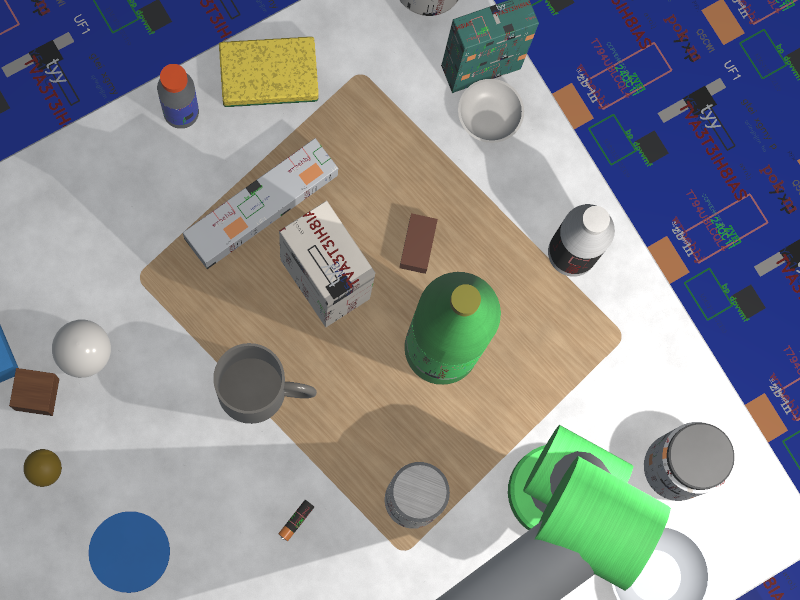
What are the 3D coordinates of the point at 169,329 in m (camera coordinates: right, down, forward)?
(-0.269, 0.034, 2.108)

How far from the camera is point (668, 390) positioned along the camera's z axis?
6.981 feet

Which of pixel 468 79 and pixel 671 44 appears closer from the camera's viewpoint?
pixel 468 79

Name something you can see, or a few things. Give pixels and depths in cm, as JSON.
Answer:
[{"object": "box", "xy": [326, 263], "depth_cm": 197.1}, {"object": "ball", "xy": [42, 468], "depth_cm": 202.8}]

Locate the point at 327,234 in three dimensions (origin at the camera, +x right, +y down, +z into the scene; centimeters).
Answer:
(-7.9, -7.2, 197.7)

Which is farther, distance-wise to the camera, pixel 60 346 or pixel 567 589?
pixel 60 346

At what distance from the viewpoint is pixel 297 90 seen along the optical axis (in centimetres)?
214.3

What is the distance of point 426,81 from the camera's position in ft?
7.155

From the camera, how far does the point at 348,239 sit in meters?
1.977

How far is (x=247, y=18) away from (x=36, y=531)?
1309 mm

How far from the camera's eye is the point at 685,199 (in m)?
3.103

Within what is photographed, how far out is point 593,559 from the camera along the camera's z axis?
4.934ft

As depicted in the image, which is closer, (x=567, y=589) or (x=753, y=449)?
(x=567, y=589)

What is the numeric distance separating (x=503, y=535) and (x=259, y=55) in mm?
635

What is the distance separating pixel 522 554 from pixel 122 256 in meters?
0.784

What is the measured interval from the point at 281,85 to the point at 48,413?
1.548 feet

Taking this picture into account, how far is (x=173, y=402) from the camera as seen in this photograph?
2.092 metres

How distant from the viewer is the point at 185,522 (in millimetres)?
2068
